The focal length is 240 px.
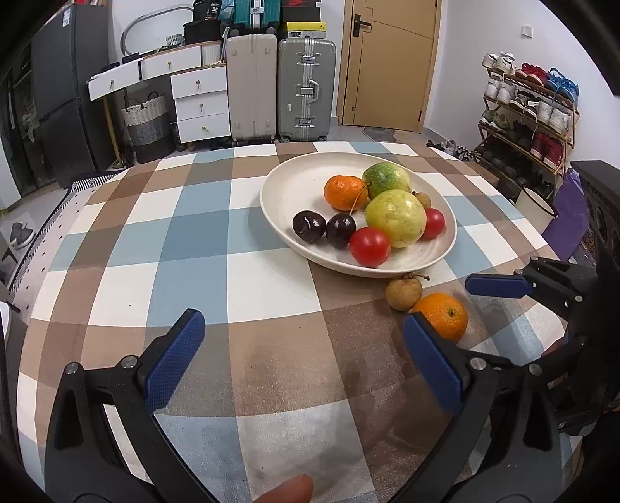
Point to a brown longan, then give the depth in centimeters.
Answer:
(404, 291), 18.3 centimeters

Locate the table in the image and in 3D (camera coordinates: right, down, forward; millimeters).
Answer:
[194, 240], at (-123, -3, 250)

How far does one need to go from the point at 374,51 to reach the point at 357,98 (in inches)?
24.71

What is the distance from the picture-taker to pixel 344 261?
231mm

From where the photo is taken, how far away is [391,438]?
0.118 metres

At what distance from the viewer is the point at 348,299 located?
8.15 inches

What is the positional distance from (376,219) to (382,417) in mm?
176

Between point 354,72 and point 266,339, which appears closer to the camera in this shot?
point 266,339

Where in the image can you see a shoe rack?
[531, 112]

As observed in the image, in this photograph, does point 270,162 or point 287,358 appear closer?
point 287,358

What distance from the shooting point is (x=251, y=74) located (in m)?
1.299

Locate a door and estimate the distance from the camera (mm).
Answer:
[388,62], 1973 mm

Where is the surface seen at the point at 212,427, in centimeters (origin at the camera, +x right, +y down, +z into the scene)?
(-6.3, 12.9, 12.0)

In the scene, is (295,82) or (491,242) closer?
(491,242)

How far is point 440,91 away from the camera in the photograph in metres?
2.187

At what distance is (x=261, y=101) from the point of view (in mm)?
1469

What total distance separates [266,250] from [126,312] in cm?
16.0

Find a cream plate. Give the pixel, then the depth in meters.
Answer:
(295, 182), 0.322 meters

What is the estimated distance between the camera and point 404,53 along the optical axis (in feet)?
6.167

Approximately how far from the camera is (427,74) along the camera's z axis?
2091mm

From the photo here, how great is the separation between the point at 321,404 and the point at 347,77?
9.060 feet

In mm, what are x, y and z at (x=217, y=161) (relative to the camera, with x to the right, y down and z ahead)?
(-153, -145, 390)
